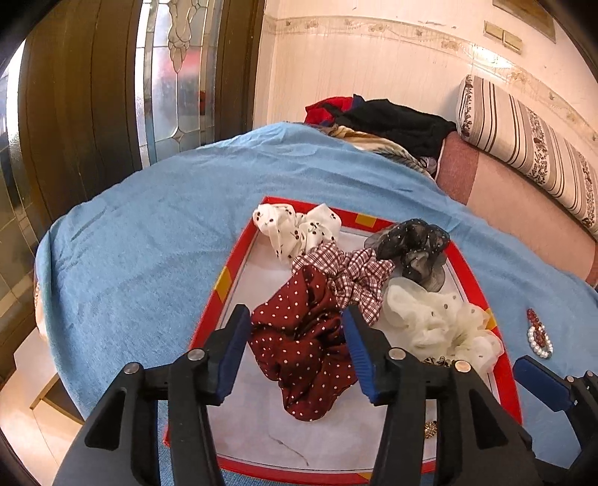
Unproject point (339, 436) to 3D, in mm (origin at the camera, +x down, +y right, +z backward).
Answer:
(121, 27, -111)

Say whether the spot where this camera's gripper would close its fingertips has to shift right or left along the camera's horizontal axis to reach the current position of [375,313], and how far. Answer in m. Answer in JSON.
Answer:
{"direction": "right", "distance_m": 0.060}

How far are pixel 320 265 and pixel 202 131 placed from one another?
3.016ft

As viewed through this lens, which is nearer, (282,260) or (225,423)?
(225,423)

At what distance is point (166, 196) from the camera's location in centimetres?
30.2

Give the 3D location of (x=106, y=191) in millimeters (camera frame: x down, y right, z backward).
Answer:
(-109, -357, -308)

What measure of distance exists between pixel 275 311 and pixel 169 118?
86.8 cm

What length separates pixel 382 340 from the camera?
0.281 ft

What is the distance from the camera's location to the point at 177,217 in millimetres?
264

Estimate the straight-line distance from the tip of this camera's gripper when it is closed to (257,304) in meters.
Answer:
0.07

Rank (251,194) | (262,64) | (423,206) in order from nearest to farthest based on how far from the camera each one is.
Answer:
1. (251,194)
2. (423,206)
3. (262,64)

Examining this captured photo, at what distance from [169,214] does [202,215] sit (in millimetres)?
48

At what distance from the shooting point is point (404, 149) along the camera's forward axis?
1.815 ft

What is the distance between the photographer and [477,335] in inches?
5.59

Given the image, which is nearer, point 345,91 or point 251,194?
point 251,194

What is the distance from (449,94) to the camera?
0.56 meters

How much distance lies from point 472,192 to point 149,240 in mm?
718

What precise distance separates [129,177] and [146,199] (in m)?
0.14

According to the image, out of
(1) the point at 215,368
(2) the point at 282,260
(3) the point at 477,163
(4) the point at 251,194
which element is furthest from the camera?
(3) the point at 477,163

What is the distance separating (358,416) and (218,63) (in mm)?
1099

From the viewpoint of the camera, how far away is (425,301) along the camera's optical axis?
0.16 metres

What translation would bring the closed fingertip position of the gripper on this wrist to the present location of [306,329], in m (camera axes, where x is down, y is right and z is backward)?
(0.015, 0.006, -0.007)

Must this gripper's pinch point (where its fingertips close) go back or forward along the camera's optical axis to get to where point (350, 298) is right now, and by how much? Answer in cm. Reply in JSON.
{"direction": "forward", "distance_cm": 3.6}

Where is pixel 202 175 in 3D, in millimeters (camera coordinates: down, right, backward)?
(-131, -168, -366)

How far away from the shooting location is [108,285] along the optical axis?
172 mm

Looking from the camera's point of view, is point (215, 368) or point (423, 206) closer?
point (215, 368)

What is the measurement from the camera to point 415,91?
0.63 m
